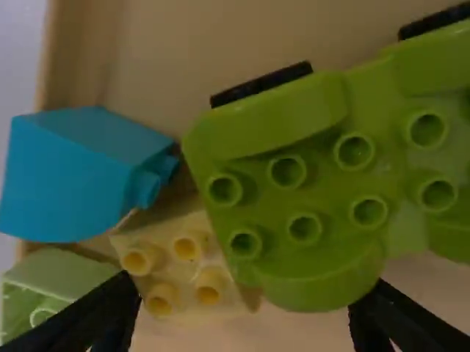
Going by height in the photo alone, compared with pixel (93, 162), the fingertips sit lower.
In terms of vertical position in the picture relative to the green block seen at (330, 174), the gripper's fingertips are further down.
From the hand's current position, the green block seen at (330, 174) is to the right.
